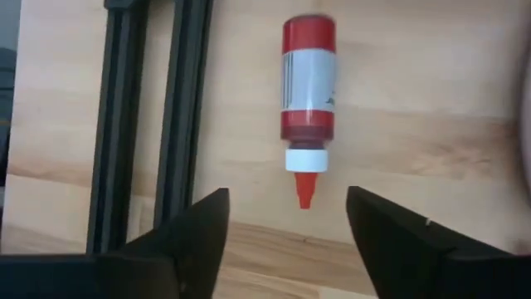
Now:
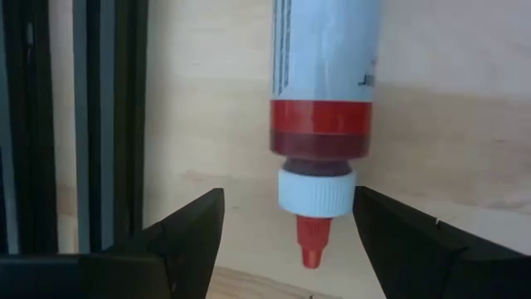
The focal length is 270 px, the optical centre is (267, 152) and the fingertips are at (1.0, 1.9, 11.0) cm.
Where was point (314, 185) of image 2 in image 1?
[306, 154]
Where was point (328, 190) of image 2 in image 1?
[313, 156]
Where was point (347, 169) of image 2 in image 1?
[322, 146]
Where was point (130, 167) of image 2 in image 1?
[190, 158]
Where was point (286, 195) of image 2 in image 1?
[290, 161]
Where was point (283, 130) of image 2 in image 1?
[288, 125]
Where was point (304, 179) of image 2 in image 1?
[300, 151]
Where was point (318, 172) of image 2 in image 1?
[307, 147]
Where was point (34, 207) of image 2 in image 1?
[125, 187]
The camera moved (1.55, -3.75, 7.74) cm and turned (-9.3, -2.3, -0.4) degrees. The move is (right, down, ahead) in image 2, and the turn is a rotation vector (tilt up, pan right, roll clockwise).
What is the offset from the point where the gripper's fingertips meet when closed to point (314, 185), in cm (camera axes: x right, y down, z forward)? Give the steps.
Match in image 1: (306, 154)
Lens distortion: small
Without the rotation = (306, 154) rotated by (9.3, 2.3, 0.4) degrees = (318, 110)
Parallax in y = 110 - 185 = -75 px
Pixels from centre = 110 - 152 = -42 px
Depth = (focal length * move down - pixels from centre * move ahead) / parallax = (270 * (-3.75) - (-42) * 7.74) / (-75) = (-1012.5 - (-325.08)) / (-75) = -687.42 / (-75) = 9.2 cm
Right of the camera = (x - centre x) * depth / focal length = (314 - 267) * 9.2 / 270 = 1.6 cm
Down from the camera = (y - centre y) * depth / focal length = (185 - 152) * 9.2 / 270 = 1.1 cm
Offset = (right, down, depth) - fingertips = (1.6, 1.1, 9.2) - (1.0, 1.9, 11.0) = (0.6, -0.8, -1.8) cm
Between the fingers? maybe
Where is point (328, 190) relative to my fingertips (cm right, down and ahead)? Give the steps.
Match in image 1: (313, 156)
Lens distortion: small
Without the rotation = (313, 156) rotated by (9.3, 2.3, 0.4) degrees = (325, 112)
Parallax in y = 112 - 190 = -78 px
Pixels from centre = 112 - 152 = -40 px
Depth = (focal length * move down - pixels from centre * move ahead) / parallax = (270 * (-3.75) - (-40) * 7.74) / (-78) = (-1012.5 - (-309.6)) / (-78) = -702.9 / (-78) = 9.0 cm
Right of the camera = (x - centre x) * depth / focal length = (328 - 267) * 9.0 / 270 = 2.0 cm
Down from the camera = (y - centre y) * depth / focal length = (190 - 152) * 9.0 / 270 = 1.3 cm
Offset = (right, down, depth) - fingertips = (2.0, 1.3, 9.0) - (1.0, 1.9, 11.0) = (1.0, -0.6, -2.0) cm
Between the fingers? maybe
